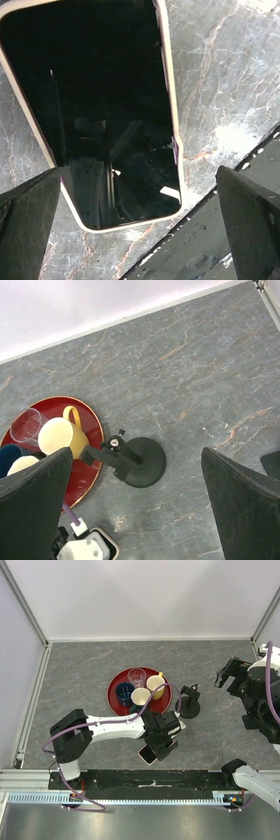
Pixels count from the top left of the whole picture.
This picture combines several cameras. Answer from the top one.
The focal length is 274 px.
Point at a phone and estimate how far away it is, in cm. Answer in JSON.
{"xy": [95, 102], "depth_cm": 13.6}
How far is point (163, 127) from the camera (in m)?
0.149
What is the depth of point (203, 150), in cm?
17.6
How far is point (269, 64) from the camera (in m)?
0.146
